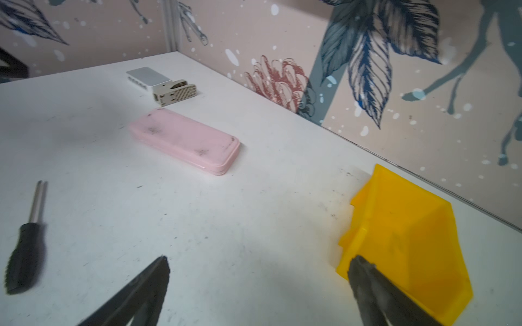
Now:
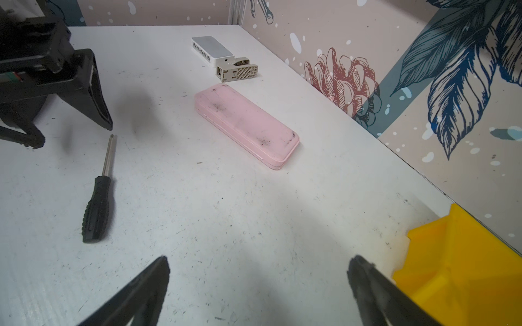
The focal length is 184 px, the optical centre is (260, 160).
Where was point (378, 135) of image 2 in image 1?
[321, 122]
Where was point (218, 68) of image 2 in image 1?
[155, 95]
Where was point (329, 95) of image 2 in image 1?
[272, 97]
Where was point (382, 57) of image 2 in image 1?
[304, 54]
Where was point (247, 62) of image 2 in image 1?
[185, 83]
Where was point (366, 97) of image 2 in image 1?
[302, 91]
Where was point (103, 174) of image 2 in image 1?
[30, 221]
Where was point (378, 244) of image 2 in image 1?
[324, 217]
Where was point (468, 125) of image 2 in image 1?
[384, 95]
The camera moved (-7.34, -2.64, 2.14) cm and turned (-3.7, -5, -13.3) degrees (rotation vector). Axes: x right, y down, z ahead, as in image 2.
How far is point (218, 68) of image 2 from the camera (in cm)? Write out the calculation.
Match in image 1: (155, 95)
Lens distortion: small, but non-square pixels can throw off triangulation
Depth ≈ 42.9 cm
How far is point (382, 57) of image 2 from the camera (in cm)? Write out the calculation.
Match in image 1: (304, 54)
Lens distortion: small, but non-square pixels can throw off triangulation
Depth ≈ 45.0 cm
